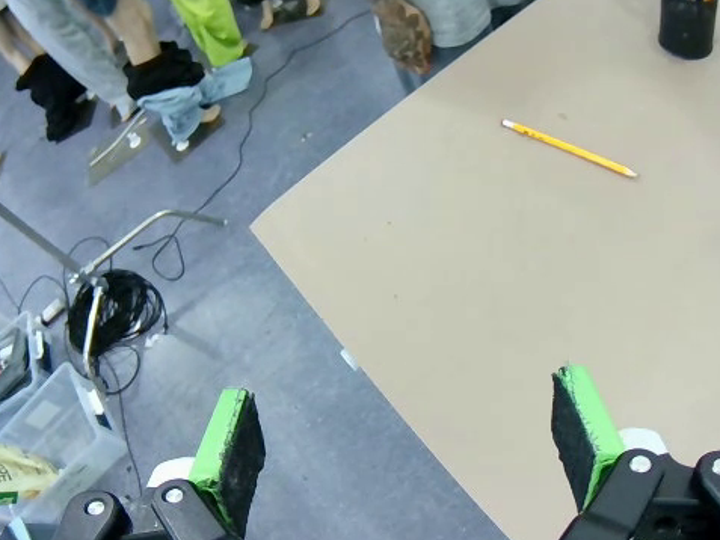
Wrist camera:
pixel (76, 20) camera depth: 2.1 m
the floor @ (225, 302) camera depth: 1.8 m
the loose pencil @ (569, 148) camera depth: 0.6 m
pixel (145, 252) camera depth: 2.1 m
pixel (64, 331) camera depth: 2.0 m
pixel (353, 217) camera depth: 0.6 m
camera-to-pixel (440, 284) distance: 0.6 m
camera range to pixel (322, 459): 1.4 m
